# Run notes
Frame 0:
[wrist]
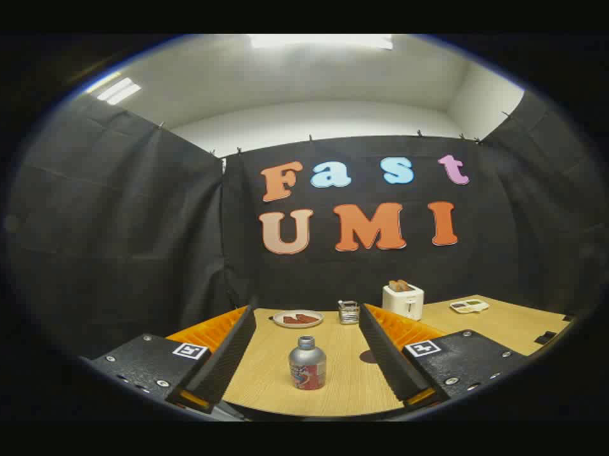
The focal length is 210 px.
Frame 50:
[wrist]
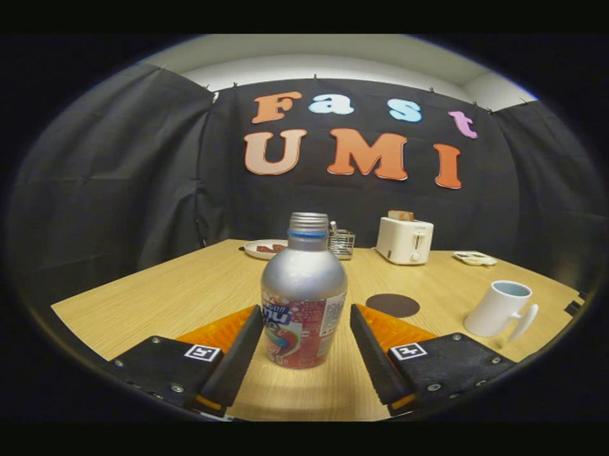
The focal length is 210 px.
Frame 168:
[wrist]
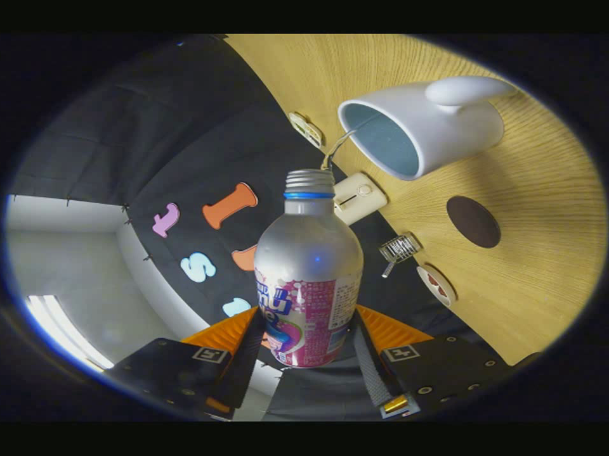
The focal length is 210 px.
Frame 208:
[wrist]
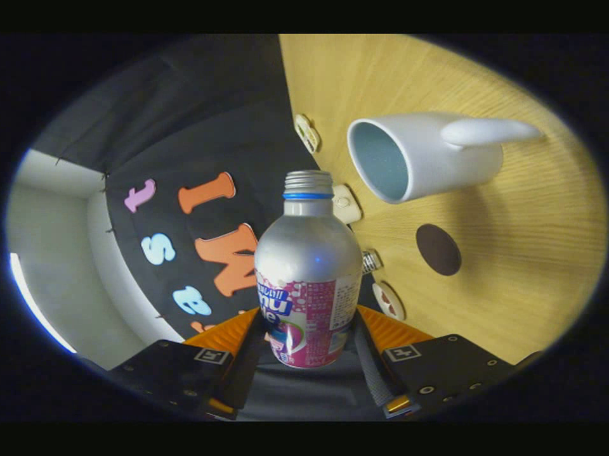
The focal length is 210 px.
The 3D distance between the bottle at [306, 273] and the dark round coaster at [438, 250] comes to 0.275 meters.
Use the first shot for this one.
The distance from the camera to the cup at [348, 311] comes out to 0.749 meters.
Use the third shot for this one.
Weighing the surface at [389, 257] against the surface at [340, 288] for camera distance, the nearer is the surface at [340, 288].
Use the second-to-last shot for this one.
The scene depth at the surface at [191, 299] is 1.023 meters.
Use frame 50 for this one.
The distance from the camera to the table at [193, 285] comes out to 0.378 meters.
